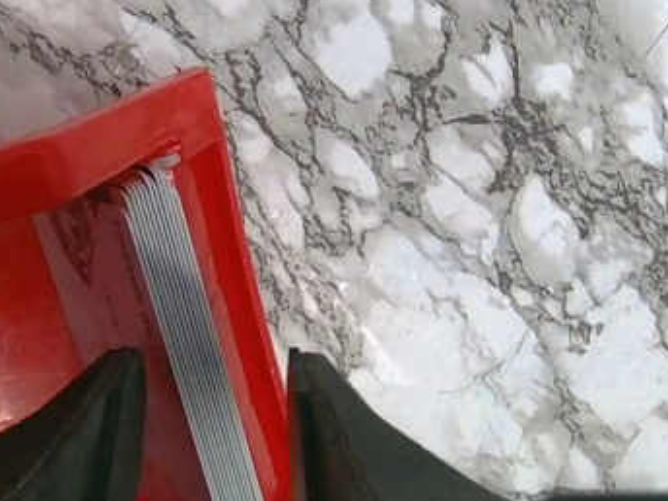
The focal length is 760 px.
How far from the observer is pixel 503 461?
27.0 centimetres

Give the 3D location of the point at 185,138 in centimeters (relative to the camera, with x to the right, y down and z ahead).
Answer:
(-2.8, -2.1, 14.0)

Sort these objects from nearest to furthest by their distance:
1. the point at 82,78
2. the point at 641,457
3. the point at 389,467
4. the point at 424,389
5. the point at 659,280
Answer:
the point at 389,467 → the point at 82,78 → the point at 424,389 → the point at 659,280 → the point at 641,457

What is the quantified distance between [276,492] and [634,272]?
164 millimetres

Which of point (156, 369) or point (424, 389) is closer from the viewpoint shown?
point (156, 369)

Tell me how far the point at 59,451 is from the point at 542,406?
21.3 centimetres

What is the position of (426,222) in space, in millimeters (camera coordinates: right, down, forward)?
(27, -8, 231)

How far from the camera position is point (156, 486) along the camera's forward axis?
0.570 feet

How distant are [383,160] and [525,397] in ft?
0.34

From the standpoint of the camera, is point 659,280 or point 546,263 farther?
point 659,280

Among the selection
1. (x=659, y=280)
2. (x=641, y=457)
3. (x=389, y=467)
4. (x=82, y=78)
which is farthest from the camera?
(x=641, y=457)

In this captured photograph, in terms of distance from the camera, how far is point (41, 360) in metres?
0.18

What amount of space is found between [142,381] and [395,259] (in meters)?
0.10

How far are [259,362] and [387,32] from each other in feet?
0.33

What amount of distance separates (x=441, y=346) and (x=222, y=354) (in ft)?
0.36

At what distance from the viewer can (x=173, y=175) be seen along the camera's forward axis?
5.43 inches

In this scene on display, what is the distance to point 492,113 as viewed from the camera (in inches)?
9.17

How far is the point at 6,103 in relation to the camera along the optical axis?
0.560ft

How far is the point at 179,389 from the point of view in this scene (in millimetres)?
145

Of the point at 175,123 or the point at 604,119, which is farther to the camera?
the point at 604,119

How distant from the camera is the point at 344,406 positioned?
11.1cm

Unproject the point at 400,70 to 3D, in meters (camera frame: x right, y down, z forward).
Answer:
(0.018, -0.050, 0.216)

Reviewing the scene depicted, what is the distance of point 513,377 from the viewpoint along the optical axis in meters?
0.26
